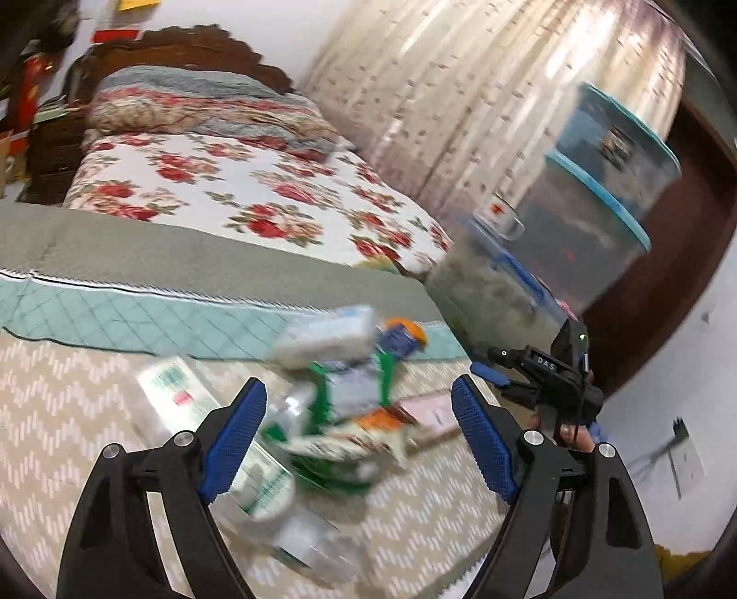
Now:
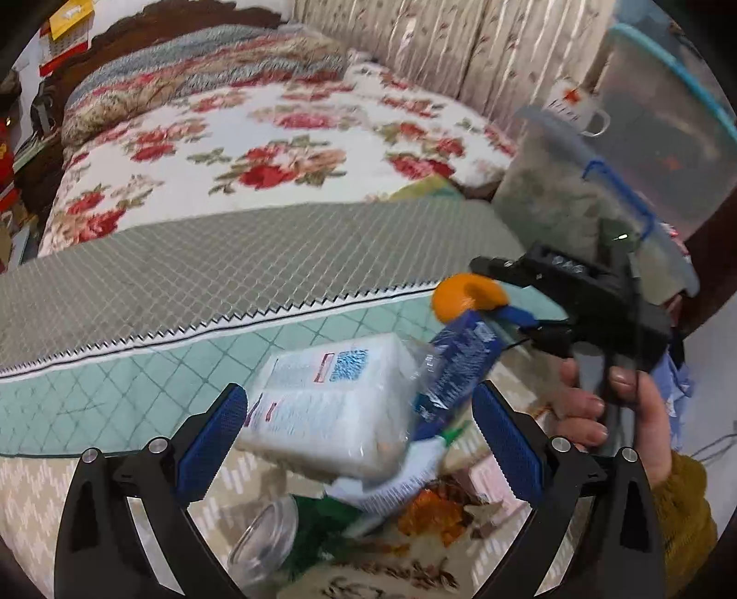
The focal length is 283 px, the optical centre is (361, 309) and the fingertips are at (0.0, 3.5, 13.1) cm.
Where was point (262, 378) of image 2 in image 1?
[284, 335]
